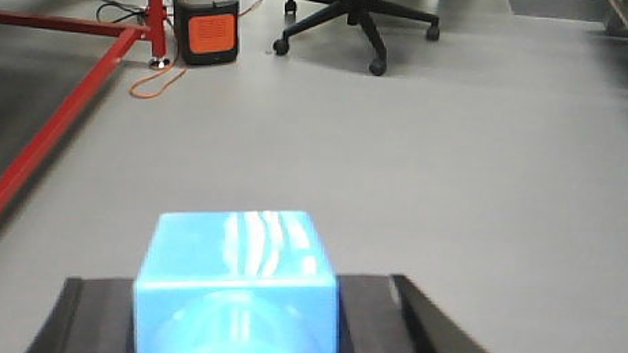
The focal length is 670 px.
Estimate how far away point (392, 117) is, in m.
2.120
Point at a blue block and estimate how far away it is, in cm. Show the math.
Position in the image: (235, 288)
Edges: (136, 347), (335, 347)
Size in pixels = 335 - 136 = 199 px
Real size ≈ 2.7 cm
Depth = focal length · real size / size in pixels = 670 · 2.7 / 199 = 9.1 cm
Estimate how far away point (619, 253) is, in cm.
161.4
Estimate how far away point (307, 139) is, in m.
2.034
